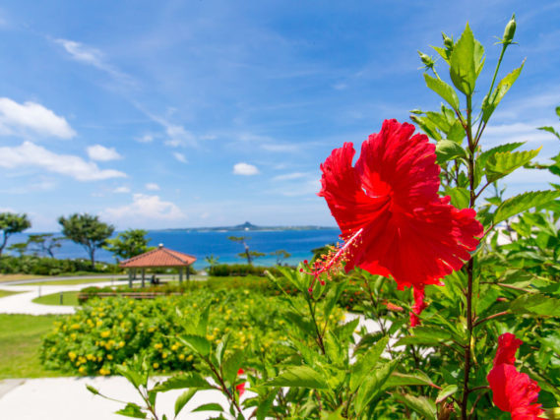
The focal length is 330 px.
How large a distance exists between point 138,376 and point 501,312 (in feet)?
3.67

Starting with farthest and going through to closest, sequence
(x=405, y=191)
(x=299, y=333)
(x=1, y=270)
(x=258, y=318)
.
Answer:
(x=1, y=270) > (x=258, y=318) > (x=299, y=333) > (x=405, y=191)

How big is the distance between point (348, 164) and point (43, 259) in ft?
120

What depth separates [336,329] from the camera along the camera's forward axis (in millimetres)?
1170

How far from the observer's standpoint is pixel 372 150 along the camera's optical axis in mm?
528

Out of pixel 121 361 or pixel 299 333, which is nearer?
pixel 299 333

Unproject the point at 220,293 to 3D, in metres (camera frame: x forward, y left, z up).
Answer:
(8.65, 1.55, -2.21)

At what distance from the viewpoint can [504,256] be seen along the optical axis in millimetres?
1383

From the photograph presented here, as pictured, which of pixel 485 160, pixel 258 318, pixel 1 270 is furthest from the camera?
pixel 1 270

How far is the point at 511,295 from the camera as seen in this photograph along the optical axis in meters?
1.08

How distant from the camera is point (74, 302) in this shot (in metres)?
13.5

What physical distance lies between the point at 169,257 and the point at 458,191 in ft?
59.6

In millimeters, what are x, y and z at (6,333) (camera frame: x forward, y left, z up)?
(7923, 6445, -2929)

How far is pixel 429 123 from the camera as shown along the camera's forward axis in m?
0.74

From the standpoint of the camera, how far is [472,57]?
576 millimetres

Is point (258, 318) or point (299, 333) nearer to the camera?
point (299, 333)

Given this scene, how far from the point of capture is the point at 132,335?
563 centimetres

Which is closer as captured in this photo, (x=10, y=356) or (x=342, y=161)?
(x=342, y=161)

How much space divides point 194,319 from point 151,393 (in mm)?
266

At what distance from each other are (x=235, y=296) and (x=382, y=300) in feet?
24.5

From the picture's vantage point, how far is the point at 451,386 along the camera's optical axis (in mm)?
673

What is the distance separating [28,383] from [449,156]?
6.51m

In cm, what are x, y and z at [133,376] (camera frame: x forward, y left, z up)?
(114, 50, -57)
